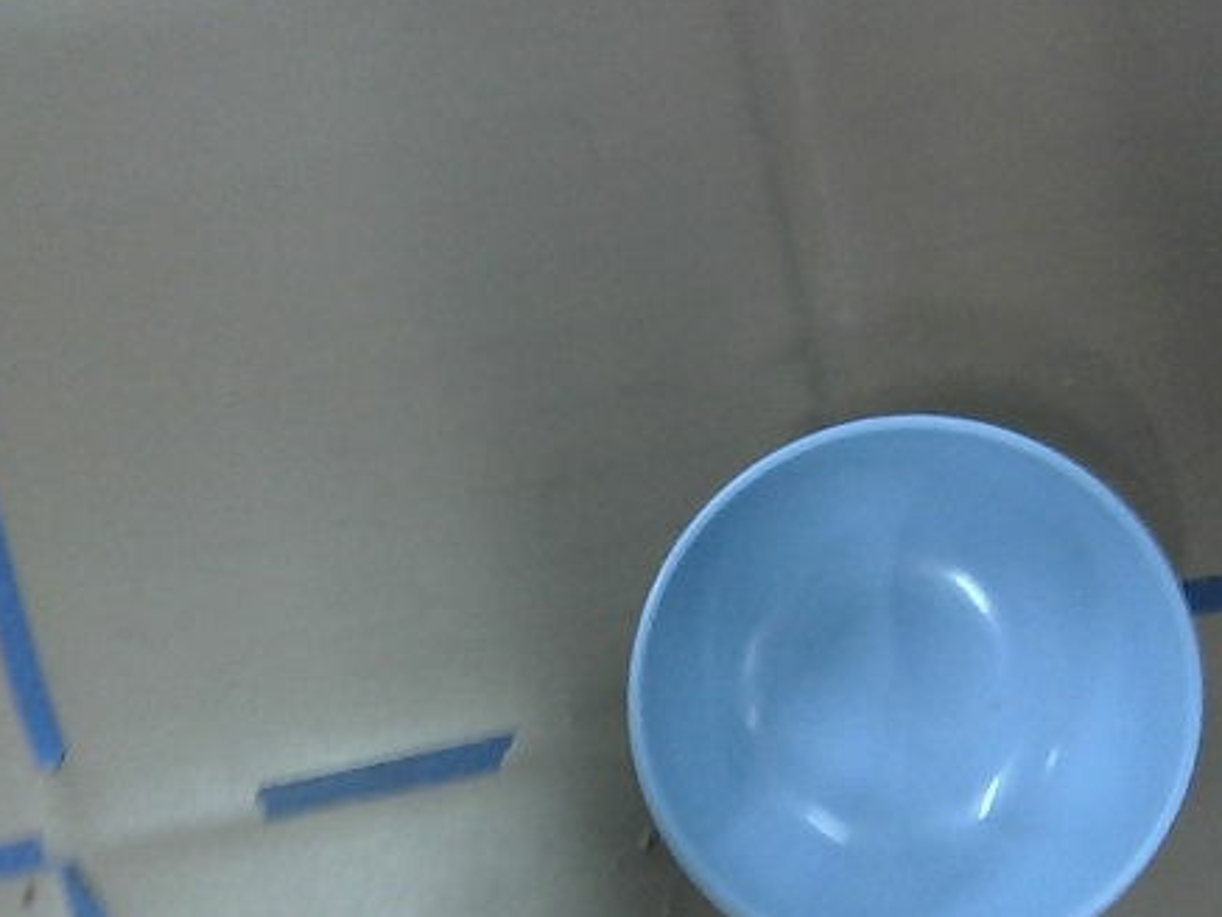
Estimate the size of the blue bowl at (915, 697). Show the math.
True size: about 13.3 cm
Opposite edges: (713, 900), (1114, 498)
Size in pixels = sqrt((1114 - 713)^2 + (900 - 498)^2) = 568 px
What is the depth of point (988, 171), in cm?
34.8
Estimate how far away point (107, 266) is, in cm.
35.3
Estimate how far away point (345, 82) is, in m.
0.349
